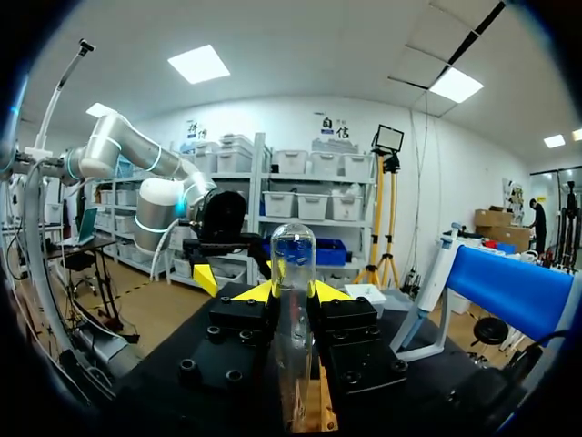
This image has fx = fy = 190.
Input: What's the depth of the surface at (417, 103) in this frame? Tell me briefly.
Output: From the viewpoint of this photo, the surface at (417, 103) is 199.9 cm away.
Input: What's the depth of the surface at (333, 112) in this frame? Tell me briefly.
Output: From the viewpoint of this photo, the surface at (333, 112) is 229.3 cm away.
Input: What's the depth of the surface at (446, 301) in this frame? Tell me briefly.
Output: From the viewpoint of this photo, the surface at (446, 301) is 25.4 cm away.
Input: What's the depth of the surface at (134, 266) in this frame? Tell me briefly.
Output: From the viewpoint of this photo, the surface at (134, 266) is 201.4 cm away.
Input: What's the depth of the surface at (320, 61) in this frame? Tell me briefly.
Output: From the viewpoint of this photo, the surface at (320, 61) is 160.3 cm away.
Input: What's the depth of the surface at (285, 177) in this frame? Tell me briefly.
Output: From the viewpoint of this photo, the surface at (285, 177) is 181.2 cm away.
